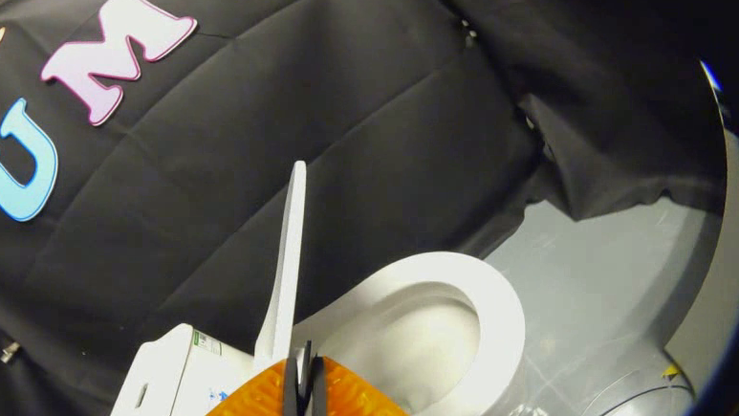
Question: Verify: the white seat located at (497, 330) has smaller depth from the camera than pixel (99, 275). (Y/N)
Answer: Y

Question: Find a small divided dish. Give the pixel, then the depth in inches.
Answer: not visible

